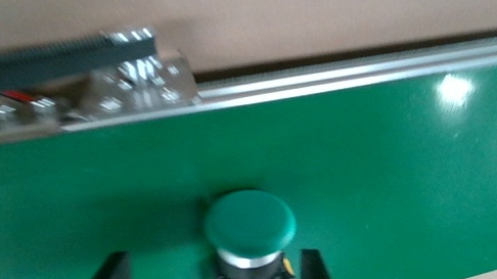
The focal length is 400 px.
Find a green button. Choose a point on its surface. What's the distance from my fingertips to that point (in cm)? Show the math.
Where the fingertips would meet: pixel (216, 267), depth ≈ 16.4 cm
Green button: pixel (251, 223), depth ≈ 17.8 cm
Forward = object depth − fingertip depth = 17.8 − 16.4 = 1.4 cm
Right of the fingertips ≈ 1.5 cm
Down from the fingertips ≈ -1.5 cm
Straight-line distance = √(forward² + right² + down²) = √(1.4² + 1.5² + (-1.5)²) = 2.5 cm
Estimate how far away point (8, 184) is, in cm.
15.9
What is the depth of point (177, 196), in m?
0.180
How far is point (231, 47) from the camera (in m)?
0.227
